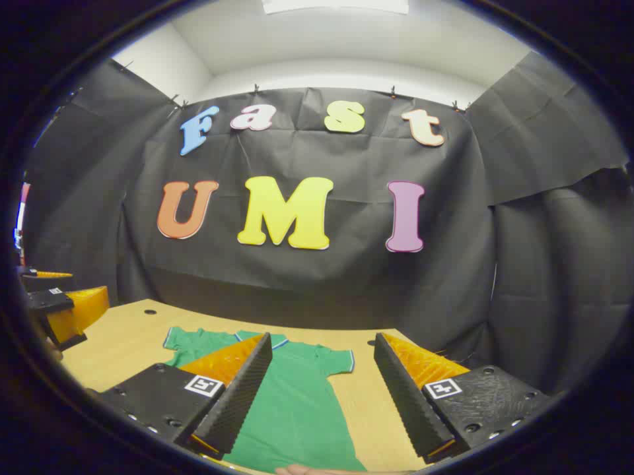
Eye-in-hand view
Question: Between the spot at pixel (344, 274) and the green short-sleeved polo shirt @ (292, 402), what's the distance?
Answer: Looks like 52.9 cm.

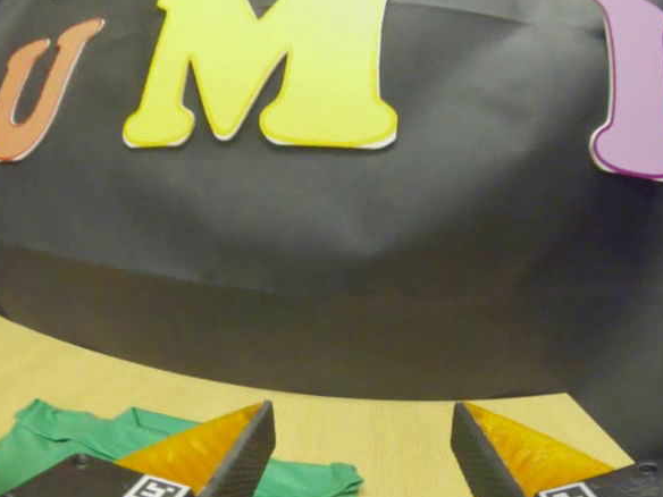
Question: Between the spot at pixel (277, 423) and the spot at pixel (212, 409), what's the distance?
Answer: Looks like 8.8 cm.

